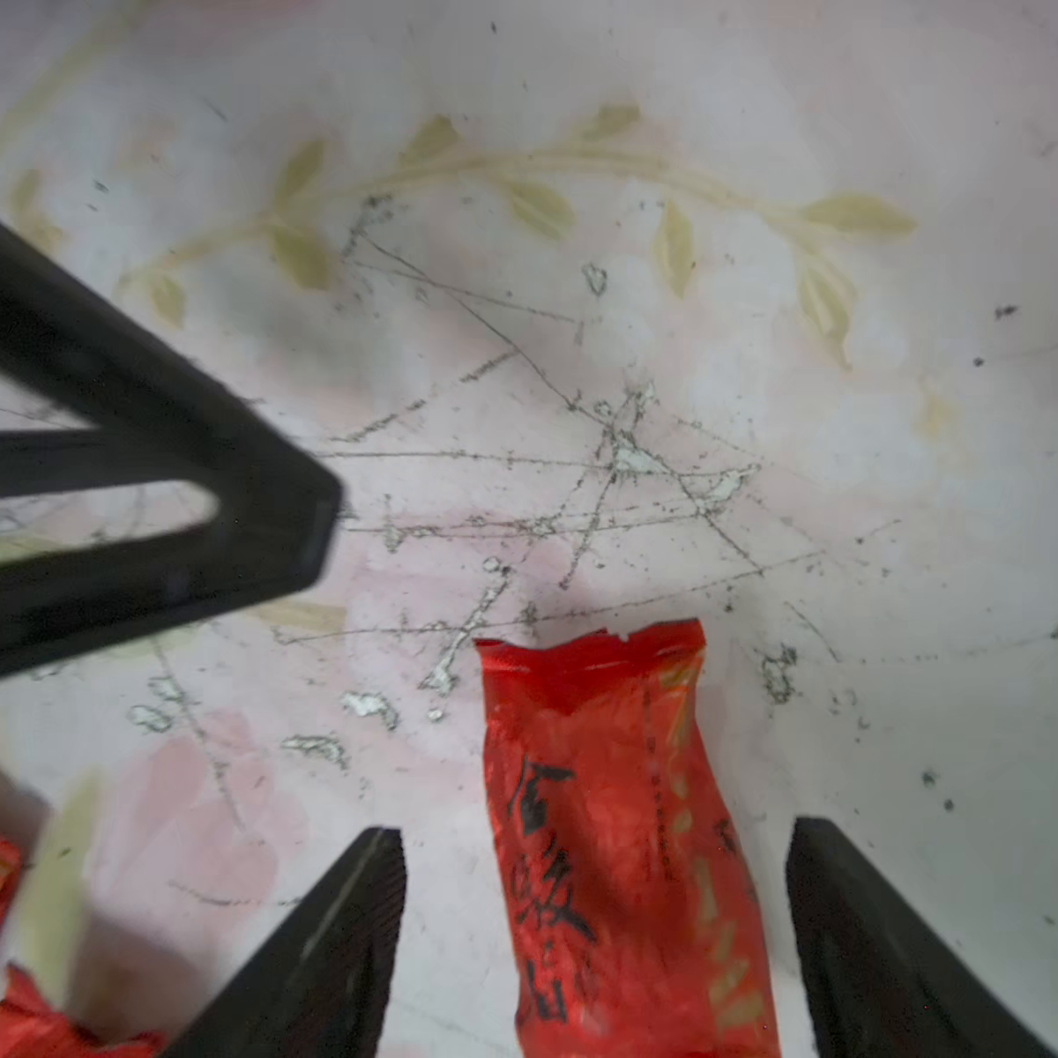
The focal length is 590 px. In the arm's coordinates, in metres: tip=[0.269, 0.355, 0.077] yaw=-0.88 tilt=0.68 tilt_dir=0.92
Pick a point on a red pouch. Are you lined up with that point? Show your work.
Red pouch: pixel (630, 897)
Spot straight below the gripper: (617, 809)
Offset right in the picture ≈ 0.003 m
Offset up in the picture ≈ -0.015 m
Picture right, in the arm's axes = (cos(yaw), sin(yaw)) = (cos(-0.88), sin(-0.88)) = (0.637, -0.771)
Picture up, in the arm's axes = (-sin(yaw), cos(yaw)) = (0.771, 0.637)
Move = offset right × picture right + offset up × picture up = 0.003 × (0.637, -0.771) + (-0.015) × (0.771, 0.637) = (-0.010, -0.012) m
New position = tip + move = (0.269, 0.355) + (-0.010, -0.012) = (0.259, 0.343) m
Distance to move = √((-0.010)² + (-0.012)²) = 0.016 m
Lined up (within 0.02 m)? 0.016 < 0.02, so yes
